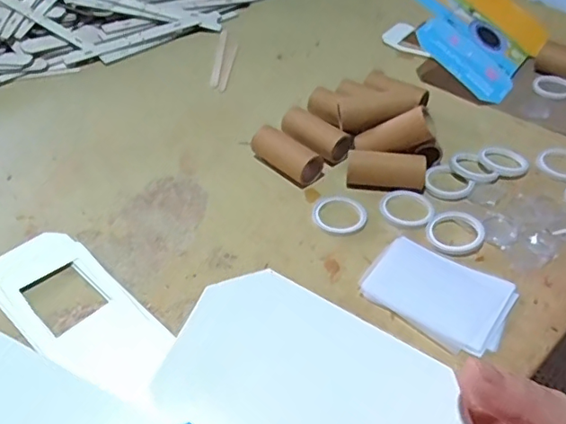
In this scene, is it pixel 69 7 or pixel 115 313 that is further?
pixel 69 7

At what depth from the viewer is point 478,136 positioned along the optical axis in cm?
59.5

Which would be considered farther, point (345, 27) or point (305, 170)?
point (345, 27)

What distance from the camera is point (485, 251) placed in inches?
17.80

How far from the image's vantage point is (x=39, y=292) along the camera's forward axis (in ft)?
1.37

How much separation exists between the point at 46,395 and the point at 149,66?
1.830ft

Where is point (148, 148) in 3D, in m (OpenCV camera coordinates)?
(-0.141, -0.067, 0.559)

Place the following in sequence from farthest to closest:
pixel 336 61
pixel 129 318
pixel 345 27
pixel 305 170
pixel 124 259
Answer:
pixel 345 27, pixel 336 61, pixel 305 170, pixel 124 259, pixel 129 318

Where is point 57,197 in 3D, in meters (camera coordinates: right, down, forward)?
(-0.212, -0.014, 0.501)

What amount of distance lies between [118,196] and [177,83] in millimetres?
212

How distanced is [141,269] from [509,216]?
0.32 meters

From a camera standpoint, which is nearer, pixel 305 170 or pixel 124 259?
pixel 124 259

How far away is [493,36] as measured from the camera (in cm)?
67.1

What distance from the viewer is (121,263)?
444 mm

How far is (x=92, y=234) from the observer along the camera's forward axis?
0.47 m

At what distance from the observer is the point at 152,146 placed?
0.56 m

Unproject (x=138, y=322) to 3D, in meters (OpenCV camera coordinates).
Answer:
(-0.106, 0.081, 0.393)

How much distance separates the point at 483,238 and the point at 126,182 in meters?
0.33

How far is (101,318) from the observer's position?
398mm

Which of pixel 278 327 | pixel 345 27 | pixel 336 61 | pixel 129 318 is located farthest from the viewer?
pixel 345 27

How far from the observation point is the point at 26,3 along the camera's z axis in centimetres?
71.2

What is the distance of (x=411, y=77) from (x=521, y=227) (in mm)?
288

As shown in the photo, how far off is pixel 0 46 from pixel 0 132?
0.549 ft
